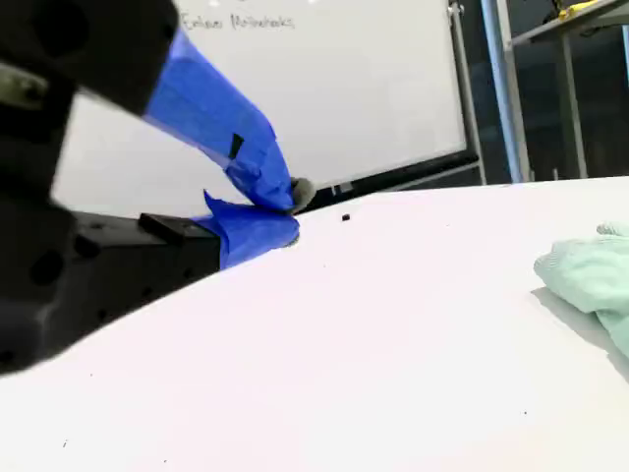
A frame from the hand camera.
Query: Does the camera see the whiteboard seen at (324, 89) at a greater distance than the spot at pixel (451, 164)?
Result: No
